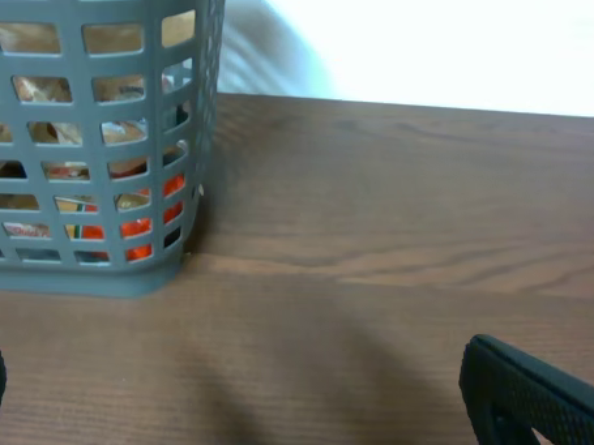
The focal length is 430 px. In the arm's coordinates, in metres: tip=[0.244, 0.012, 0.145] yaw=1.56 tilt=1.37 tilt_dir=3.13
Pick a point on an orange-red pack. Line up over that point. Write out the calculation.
Orange-red pack: pixel (135, 223)
Going straight down, the gripper lands: below the image
Gap right in the image ≈ -0.072 m
Gap up in the image ≈ 0.143 m
Image right, in the arm's axes = (cos(yaw), sin(yaw)) = (cos(1.56), sin(1.56)) = (0.011, 1.000)
Image up, in the arm's axes = (-sin(yaw), cos(yaw)) = (-1.000, 0.011)
Move = gap right · image right + gap up · image up = -0.072 · (0.011, 1.000) + 0.143 · (-1.000, 0.011) = (-0.144, -0.070) m
Target = tip + move = (0.244, 0.012) + (-0.144, -0.070) = (0.100, -0.058) m
Distance to move = √((-0.144)² + (-0.070)²) = 0.160 m
Lined up already (within 0.02 m)? 0.160 ≥ 0.02, so no
